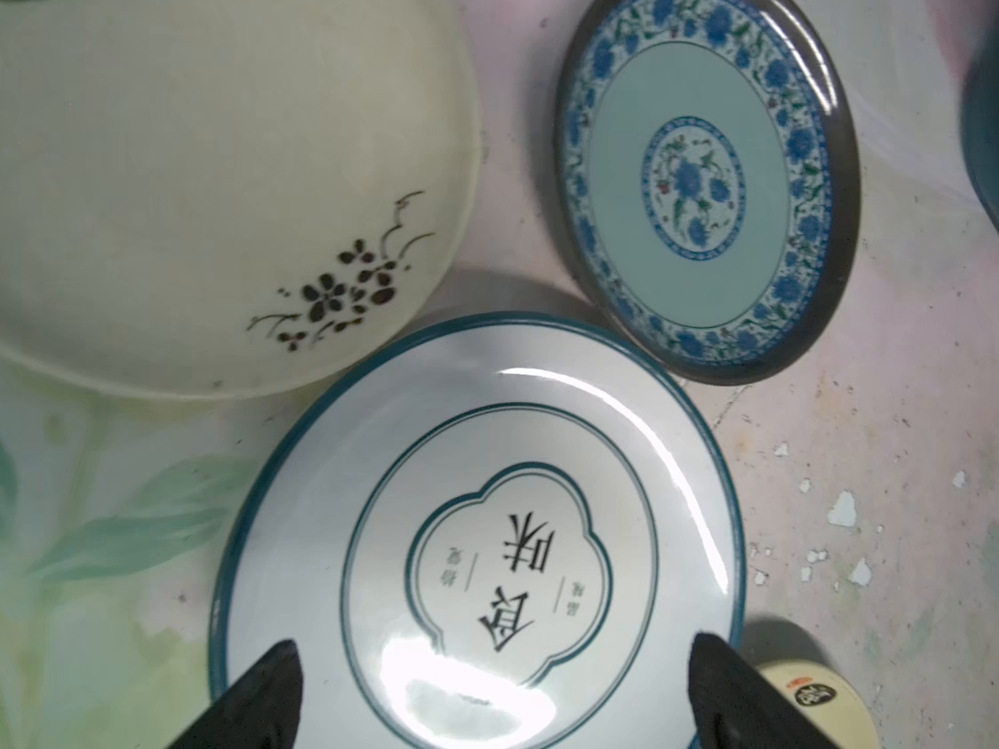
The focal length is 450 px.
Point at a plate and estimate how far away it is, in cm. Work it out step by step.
Position in the image: (486, 545)
Opposite edges: (232, 534), (742, 537)
Apparent size = sqrt((742 - 232)^2 + (537 - 534)^2) = 510 px
True size ≈ 18.6 cm
Depth = focal length * true size / apparent size = 450 * 18.6 / 510 = 16.4 cm
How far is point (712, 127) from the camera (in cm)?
19.0
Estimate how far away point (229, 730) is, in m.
0.068
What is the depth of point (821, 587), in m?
0.223
